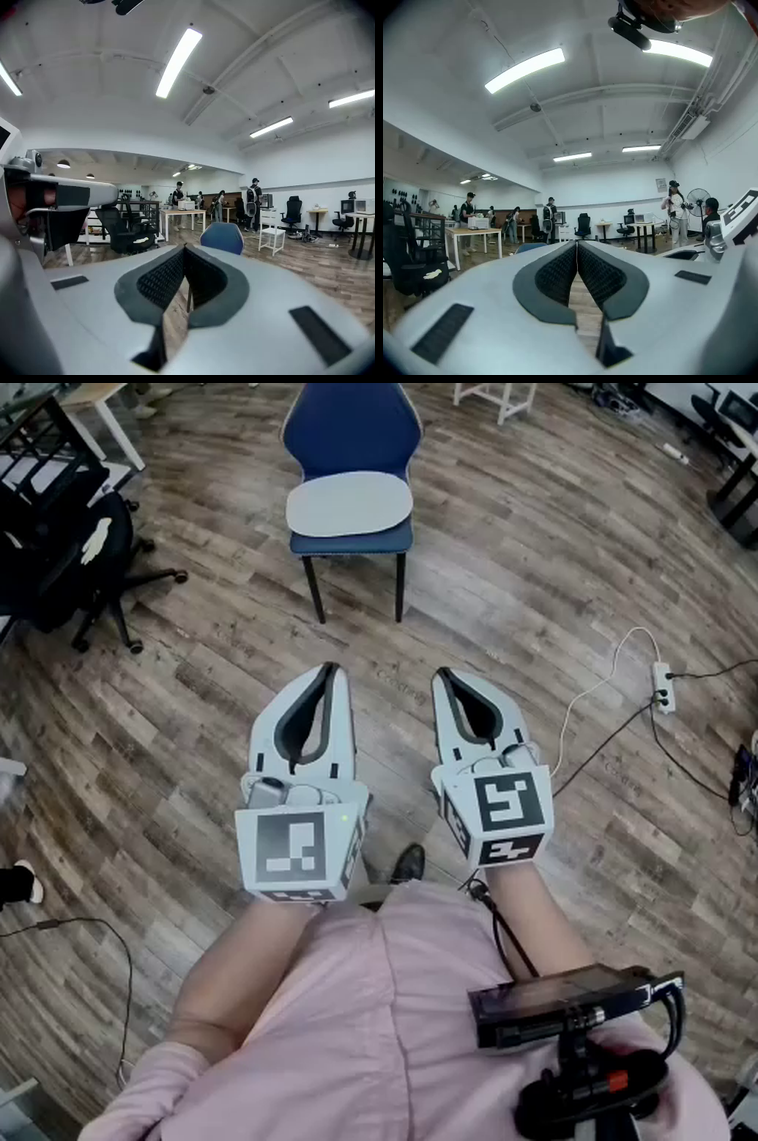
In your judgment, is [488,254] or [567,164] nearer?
[488,254]

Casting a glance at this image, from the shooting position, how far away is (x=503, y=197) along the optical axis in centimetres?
509.6

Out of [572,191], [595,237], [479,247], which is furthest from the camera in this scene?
[572,191]

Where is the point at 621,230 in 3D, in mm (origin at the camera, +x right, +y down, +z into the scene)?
(1673, 1422, 3316)

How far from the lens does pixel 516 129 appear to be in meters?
2.639

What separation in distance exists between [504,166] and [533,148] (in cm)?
124.7

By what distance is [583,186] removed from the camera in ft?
14.032

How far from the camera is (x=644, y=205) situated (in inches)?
139.50

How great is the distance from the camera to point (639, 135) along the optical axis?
2829 mm

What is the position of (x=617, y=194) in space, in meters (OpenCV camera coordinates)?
(1.715, 0.259, 3.883)

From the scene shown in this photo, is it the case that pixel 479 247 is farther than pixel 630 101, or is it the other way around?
pixel 479 247

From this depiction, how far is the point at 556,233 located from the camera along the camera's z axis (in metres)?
4.145

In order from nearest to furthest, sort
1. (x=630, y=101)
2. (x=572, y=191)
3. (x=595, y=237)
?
(x=630, y=101) < (x=595, y=237) < (x=572, y=191)

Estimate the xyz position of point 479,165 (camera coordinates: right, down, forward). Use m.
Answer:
(-1.948, -0.479, 1.991)

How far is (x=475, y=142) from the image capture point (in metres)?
1.859

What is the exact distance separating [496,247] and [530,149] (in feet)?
11.228

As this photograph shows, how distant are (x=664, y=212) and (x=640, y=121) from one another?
323.8 centimetres

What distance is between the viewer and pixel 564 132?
114.00 inches

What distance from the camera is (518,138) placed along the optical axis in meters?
3.023

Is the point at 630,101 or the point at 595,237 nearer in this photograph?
the point at 630,101

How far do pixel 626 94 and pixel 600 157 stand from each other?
2.386 meters

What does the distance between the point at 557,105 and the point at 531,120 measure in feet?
2.471

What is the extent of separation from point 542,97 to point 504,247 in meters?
4.240
